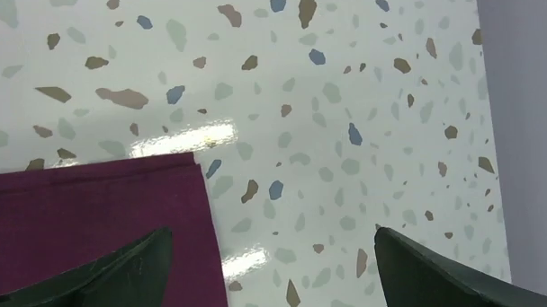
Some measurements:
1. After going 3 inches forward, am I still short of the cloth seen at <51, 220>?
No
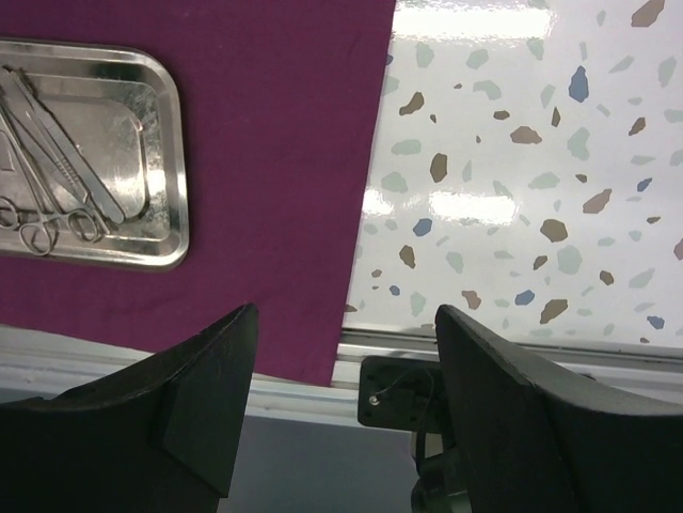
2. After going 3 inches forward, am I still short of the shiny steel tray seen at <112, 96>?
Yes
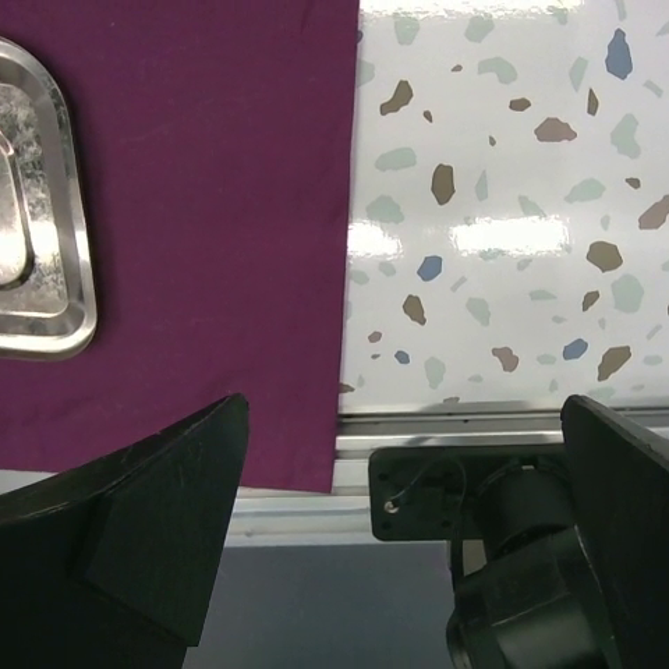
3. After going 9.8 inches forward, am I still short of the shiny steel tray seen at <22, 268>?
No
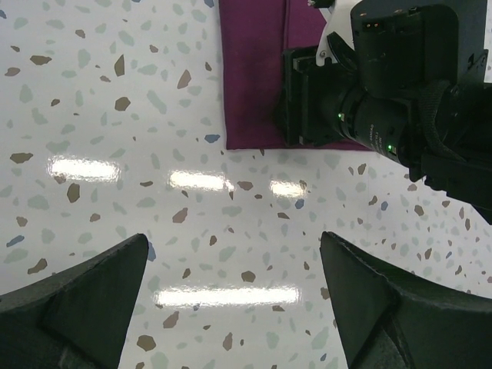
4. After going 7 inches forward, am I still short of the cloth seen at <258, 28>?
Yes
